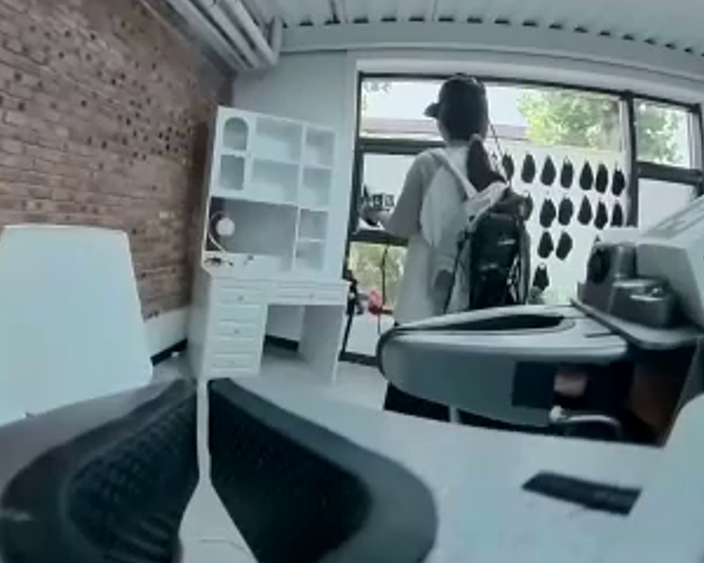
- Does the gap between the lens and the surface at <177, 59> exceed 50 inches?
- Yep.
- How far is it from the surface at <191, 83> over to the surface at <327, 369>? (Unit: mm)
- 2481 millimetres.
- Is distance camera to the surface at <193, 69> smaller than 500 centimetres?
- Yep.
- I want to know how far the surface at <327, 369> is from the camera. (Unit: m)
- 2.871 metres.
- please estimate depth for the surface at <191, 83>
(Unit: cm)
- 222.8 centimetres.
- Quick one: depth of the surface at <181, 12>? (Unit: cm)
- 186.4 centimetres.
